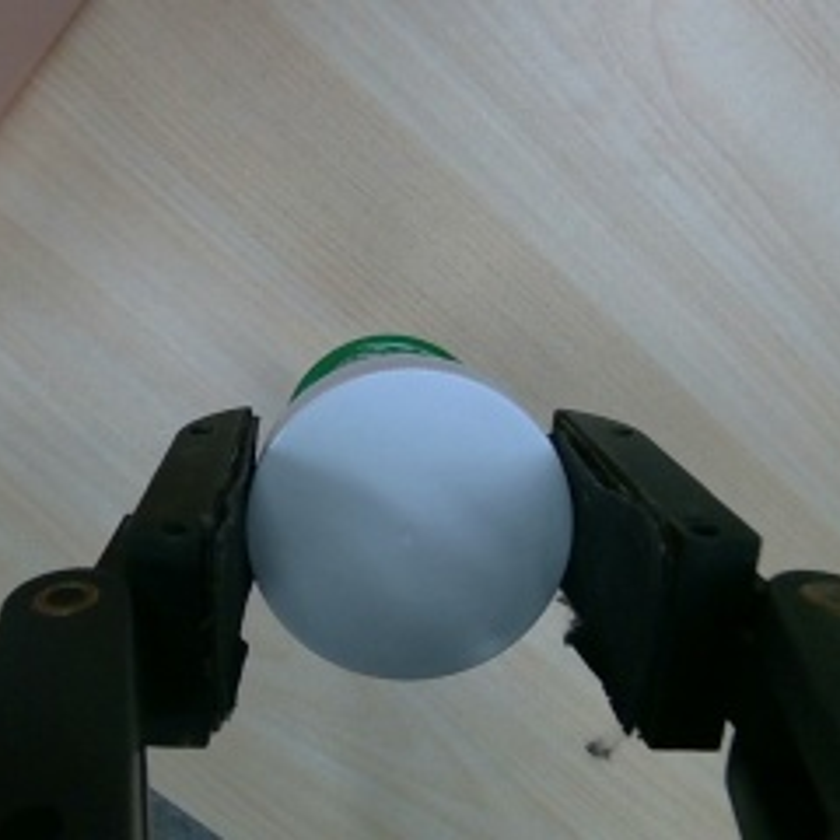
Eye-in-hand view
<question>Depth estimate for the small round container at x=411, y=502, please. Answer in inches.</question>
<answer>approximately 3.0 in</answer>
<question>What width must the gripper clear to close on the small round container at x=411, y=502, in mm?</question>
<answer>approximately 33 mm</answer>
